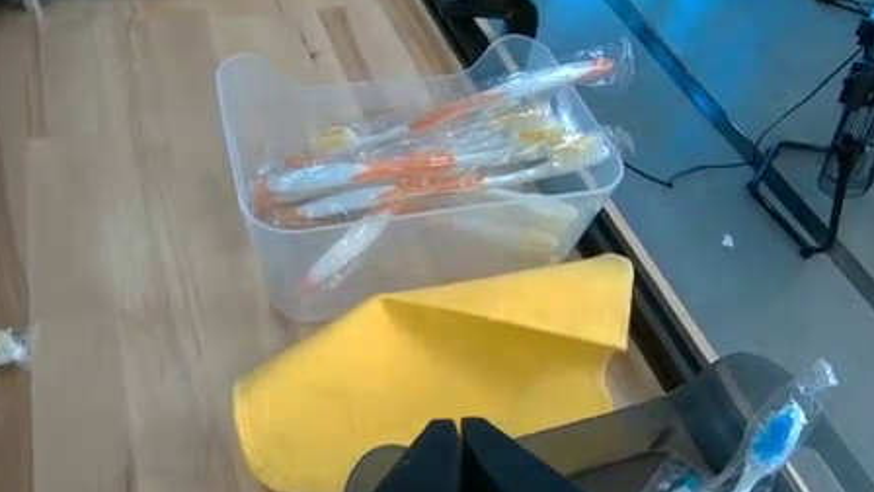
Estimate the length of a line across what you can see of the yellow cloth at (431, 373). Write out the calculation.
Physical size ≈ 20.3 cm
Edge pixels: (236, 436), (628, 310)
Size in pixels = √((628 − 236)² + (436 − 310)²) = 412 px
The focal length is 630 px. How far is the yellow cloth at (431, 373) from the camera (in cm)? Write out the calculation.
Depth = focal length × physical size / size in pixels = 630 × 20.3 / 412 = 31.0 cm
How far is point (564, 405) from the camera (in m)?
0.33
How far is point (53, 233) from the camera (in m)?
0.37
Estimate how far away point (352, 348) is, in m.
0.31
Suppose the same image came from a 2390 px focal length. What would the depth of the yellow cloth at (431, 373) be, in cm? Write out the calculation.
Depth = focal length × physical size / size in pixels = 2390 × 20.3 / 412 = 117.8 cm
